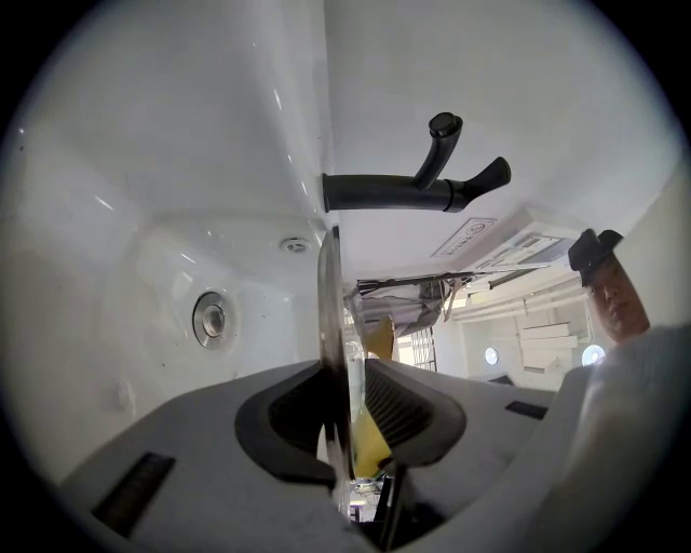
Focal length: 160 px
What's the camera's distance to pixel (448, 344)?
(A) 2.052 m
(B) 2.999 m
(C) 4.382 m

C

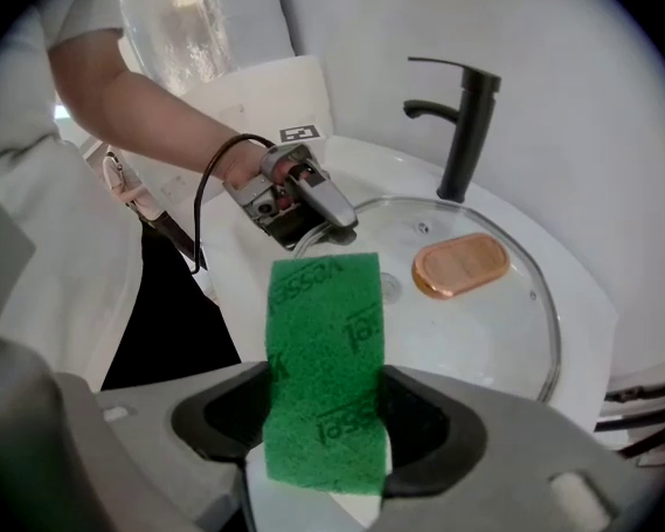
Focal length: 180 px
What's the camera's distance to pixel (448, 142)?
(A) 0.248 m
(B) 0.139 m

A

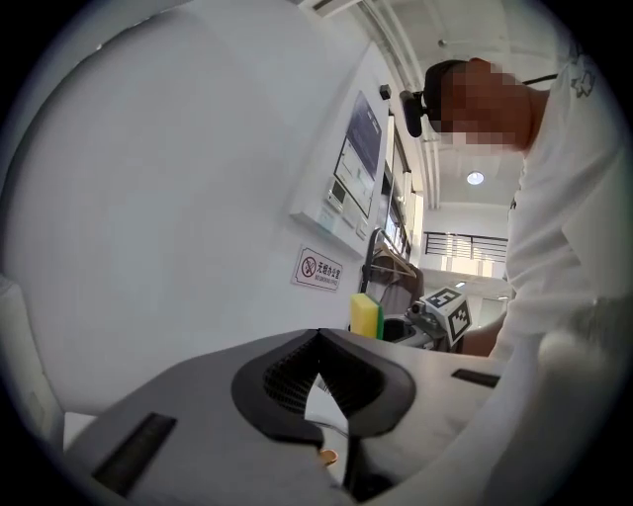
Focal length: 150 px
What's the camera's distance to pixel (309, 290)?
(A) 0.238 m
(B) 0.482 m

B

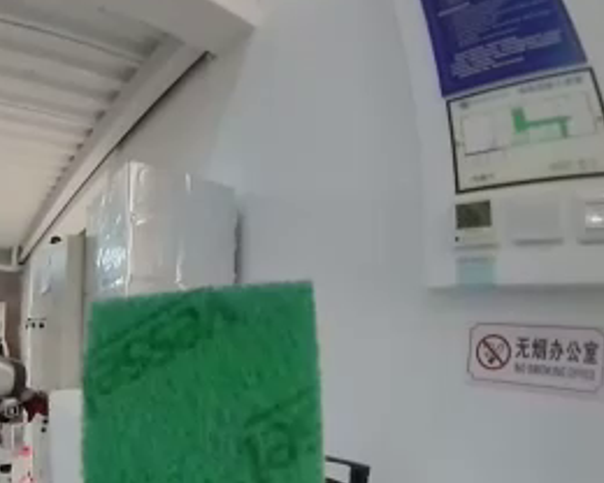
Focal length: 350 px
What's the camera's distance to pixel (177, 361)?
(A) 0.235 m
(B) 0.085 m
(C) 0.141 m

B

